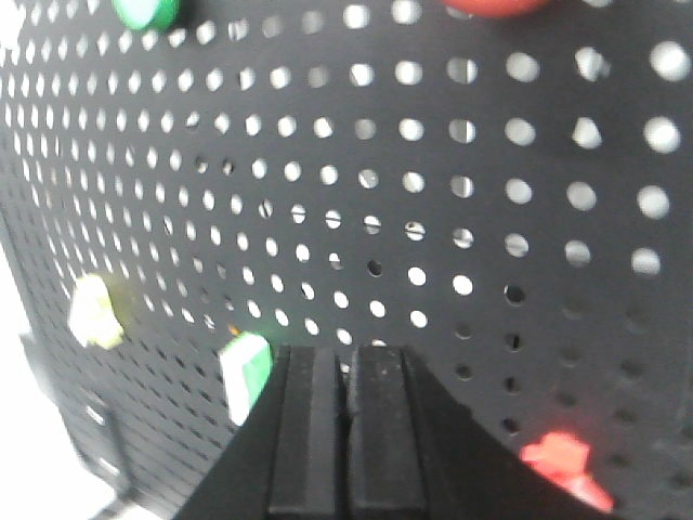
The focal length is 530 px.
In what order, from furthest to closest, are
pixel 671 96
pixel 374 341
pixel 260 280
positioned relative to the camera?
pixel 260 280, pixel 374 341, pixel 671 96

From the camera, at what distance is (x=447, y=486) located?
0.217 ft

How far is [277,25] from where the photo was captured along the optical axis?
6.52 inches

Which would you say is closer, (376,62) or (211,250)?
(376,62)

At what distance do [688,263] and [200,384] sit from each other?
8.79 inches

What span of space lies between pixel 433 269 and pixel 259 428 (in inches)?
3.80

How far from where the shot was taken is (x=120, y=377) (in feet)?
1.09

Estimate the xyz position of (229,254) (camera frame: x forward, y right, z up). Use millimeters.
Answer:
(222, -48, -4)

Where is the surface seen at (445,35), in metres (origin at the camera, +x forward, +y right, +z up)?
(0.139, 0.026, 0.054)

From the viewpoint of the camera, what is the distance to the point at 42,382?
427mm

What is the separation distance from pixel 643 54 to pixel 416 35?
55 millimetres

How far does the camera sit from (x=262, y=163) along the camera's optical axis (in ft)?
0.63

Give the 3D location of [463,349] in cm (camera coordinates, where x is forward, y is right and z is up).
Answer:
(17.3, 3.9, -3.4)

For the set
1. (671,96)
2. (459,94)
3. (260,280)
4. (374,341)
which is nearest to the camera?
(671,96)

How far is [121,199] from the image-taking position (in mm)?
251

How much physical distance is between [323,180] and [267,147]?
2.5cm

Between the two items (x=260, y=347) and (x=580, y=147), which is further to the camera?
(x=260, y=347)

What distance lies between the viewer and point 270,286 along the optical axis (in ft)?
0.71

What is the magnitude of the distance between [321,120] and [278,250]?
57mm

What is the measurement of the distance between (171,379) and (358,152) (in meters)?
0.19

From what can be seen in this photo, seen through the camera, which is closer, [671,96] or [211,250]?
[671,96]

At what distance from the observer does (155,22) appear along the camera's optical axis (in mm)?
178

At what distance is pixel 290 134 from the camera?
0.588 feet
